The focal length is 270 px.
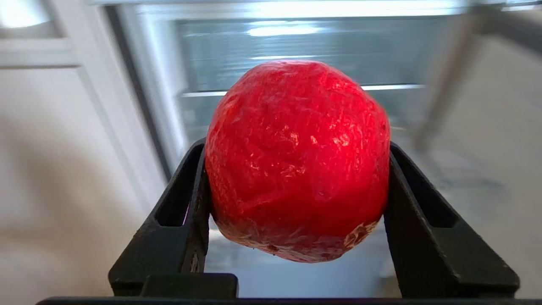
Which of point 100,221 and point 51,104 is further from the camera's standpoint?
point 100,221

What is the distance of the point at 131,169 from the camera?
630 millimetres

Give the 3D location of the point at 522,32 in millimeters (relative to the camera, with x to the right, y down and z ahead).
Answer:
(331, -154, 367)

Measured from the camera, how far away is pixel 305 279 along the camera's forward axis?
89.9 centimetres

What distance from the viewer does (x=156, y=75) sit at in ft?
1.556

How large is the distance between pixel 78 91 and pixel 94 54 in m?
0.083

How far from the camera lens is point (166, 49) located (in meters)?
0.457

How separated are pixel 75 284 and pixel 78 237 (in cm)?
28.4

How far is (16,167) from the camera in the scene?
58.4cm

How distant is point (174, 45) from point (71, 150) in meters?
0.332

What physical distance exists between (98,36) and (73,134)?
0.225 metres

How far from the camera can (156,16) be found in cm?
41.5

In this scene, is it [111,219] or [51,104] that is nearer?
[51,104]

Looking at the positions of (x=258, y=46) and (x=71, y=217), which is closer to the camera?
(x=258, y=46)

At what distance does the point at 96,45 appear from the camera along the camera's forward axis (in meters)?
0.444

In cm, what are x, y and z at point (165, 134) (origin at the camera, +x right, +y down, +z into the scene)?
(-21.6, -3.2, 55.8)

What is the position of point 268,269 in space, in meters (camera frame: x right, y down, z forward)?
(-0.012, 0.357, 0.824)

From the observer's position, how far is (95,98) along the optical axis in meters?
0.504

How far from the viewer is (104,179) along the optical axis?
2.097 ft

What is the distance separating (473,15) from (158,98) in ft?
1.732

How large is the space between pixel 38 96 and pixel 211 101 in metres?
0.300
